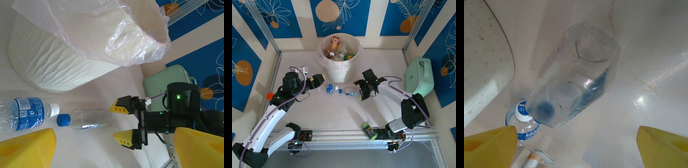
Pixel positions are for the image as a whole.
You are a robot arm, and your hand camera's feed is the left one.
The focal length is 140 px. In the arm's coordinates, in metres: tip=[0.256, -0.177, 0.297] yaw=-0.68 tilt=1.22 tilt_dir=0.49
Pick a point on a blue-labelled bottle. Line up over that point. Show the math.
Blue-labelled bottle: pixel (26, 113)
Going straight down, the gripper lands at: (4, 162)
Error right in the picture ~ -0.009 m (as if seen from straight overhead; perspective puts the point's pixel right of the landing spot)
Error up in the picture ~ 0.074 m
Picture right, in the arm's axes = (cos(yaw), sin(yaw)) = (cos(-0.68), sin(-0.68)) = (0.778, -0.629)
Picture up, in the arm's axes = (-sin(yaw), cos(yaw)) = (0.629, 0.778)
Move = error right * picture right + error up * picture up = -0.009 * (0.778, -0.629) + 0.074 * (0.629, 0.778) = (0.040, 0.063) m
New position = tip + move = (0.256, -0.177) + (0.040, 0.063) = (0.296, -0.114) m
Length of the move = sqrt(0.040**2 + 0.063**2) = 0.075 m
Lined up already (within 0.02 m)? 0.075 >= 0.02, so no
